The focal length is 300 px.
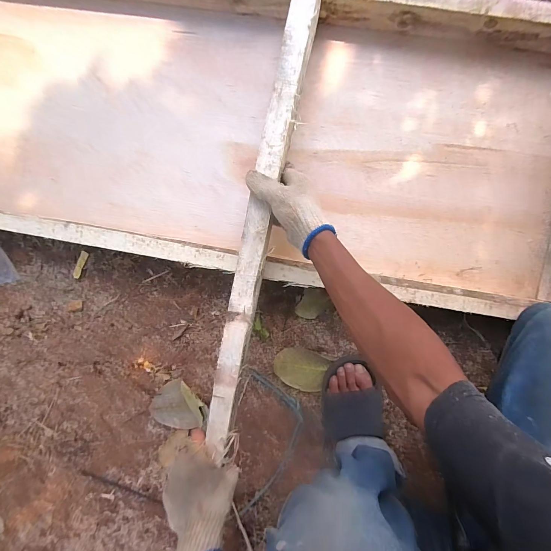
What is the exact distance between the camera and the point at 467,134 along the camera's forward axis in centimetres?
50.7

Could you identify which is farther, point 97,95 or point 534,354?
point 97,95

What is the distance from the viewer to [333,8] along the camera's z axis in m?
0.482

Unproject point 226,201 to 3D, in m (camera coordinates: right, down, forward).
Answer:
(-0.090, -0.138, 0.569)

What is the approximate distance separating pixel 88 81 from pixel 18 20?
18.0 centimetres

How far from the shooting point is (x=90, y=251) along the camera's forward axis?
2.027ft

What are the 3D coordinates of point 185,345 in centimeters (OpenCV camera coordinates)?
(-17.7, 14.0, 61.5)

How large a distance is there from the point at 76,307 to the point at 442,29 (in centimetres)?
82.8

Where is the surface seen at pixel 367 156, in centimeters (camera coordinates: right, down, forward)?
(16.7, -21.6, 53.5)

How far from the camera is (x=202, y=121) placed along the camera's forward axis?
561 millimetres

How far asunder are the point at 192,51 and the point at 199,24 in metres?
0.048

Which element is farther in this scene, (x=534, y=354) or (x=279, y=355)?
(x=279, y=355)

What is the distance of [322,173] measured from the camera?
21.18 inches

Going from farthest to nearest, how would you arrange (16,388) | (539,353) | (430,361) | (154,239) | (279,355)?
1. (16,388)
2. (279,355)
3. (154,239)
4. (539,353)
5. (430,361)

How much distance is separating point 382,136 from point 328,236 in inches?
10.89

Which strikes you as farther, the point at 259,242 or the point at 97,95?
the point at 97,95

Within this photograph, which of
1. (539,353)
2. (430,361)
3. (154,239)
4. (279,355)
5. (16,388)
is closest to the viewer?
(430,361)

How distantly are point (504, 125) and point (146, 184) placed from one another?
0.652m

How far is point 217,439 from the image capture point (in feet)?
1.477

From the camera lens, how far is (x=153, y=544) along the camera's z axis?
622 mm

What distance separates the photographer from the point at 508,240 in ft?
1.693

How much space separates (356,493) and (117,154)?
0.641 m

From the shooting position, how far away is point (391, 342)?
0.319 metres
